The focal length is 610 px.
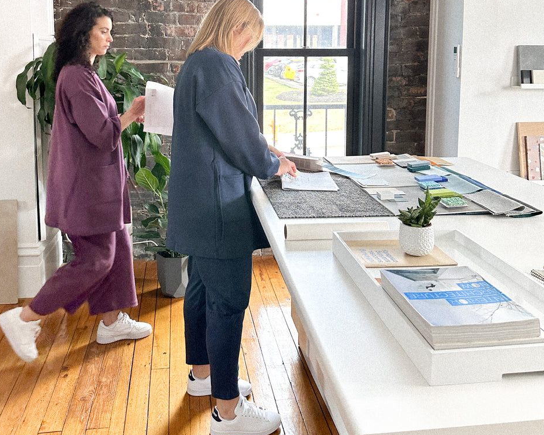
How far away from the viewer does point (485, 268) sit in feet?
4.70

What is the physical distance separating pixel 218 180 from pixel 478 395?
1.23 m

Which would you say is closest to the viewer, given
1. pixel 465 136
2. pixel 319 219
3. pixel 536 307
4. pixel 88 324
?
pixel 536 307

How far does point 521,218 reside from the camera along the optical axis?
1.90 metres

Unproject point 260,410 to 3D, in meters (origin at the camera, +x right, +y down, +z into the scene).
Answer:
(-0.04, 0.72, 2.28)

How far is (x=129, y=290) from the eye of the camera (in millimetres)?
3088

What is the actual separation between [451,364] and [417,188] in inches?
56.7

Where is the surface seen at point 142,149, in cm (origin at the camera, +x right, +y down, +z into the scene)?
(-75, -39, 352)

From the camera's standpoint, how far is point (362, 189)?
2241 millimetres

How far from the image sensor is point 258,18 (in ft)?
6.81

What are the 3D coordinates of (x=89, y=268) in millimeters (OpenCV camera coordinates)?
(-847, 236, 2809)

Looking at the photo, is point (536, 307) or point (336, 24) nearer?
point (536, 307)

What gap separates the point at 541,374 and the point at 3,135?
3.26 m

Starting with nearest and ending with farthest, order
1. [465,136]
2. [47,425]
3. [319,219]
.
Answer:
[319,219] < [47,425] < [465,136]

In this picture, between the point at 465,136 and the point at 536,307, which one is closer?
the point at 536,307

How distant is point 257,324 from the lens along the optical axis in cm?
327

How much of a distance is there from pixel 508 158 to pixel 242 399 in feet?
8.70

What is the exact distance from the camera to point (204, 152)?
196 cm

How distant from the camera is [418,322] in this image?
1.01 meters

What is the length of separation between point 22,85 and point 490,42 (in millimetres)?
2811

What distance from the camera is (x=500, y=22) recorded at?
3807 mm

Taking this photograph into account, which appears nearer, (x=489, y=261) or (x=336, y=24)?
(x=489, y=261)

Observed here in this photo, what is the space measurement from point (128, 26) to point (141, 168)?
1.05 meters
